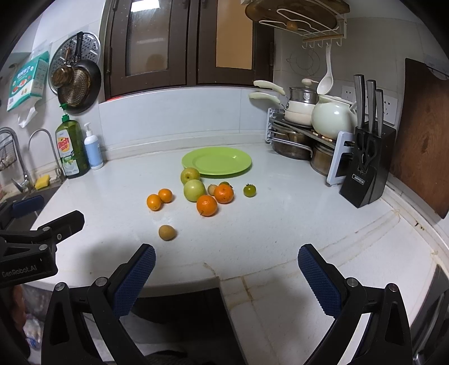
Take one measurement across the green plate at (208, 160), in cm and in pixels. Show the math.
Physical size ~ 22.2 cm
Opposite edges: (181, 161), (251, 161)
Size in pixels = 251 - 181 = 70 px
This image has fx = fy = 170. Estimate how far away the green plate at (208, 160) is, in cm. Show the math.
Depth = focal length * physical size / size in pixels = 170 * 22.2 / 70 = 53.9 cm
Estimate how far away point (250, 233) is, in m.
0.308
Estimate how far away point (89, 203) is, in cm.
36.0
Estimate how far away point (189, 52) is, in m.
0.534
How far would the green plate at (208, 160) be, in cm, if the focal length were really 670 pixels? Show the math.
Depth = focal length * physical size / size in pixels = 670 * 22.2 / 70 = 212.5 cm
